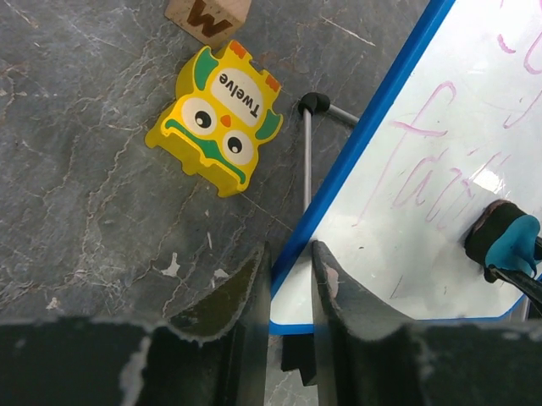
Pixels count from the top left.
the lettered wooden block at (x=211, y=19) lateral position vs fingertips - 3.8 cm to the left.
fingertip approach offset of the lettered wooden block at (x=211, y=19) - 10.0 cm.
fingertip-to-yellow owl toy lateral offset - 3.2 cm to the left.
remaining gripper advance to the thin metal leg at (x=306, y=113) - 11.2 cm.
